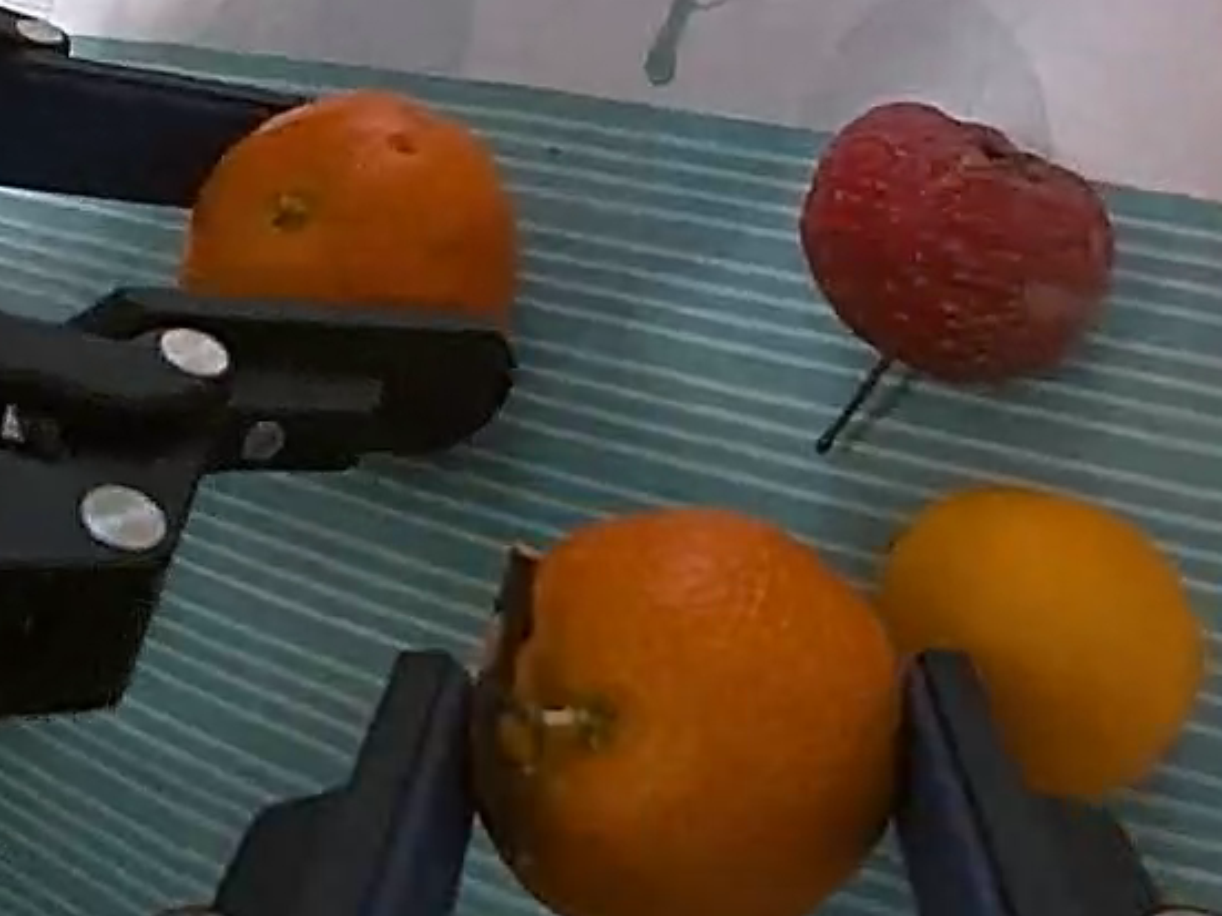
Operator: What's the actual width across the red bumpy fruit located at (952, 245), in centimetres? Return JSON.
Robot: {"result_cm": 3.6}
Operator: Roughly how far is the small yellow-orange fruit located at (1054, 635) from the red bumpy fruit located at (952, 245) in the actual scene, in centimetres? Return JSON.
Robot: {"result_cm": 4.3}
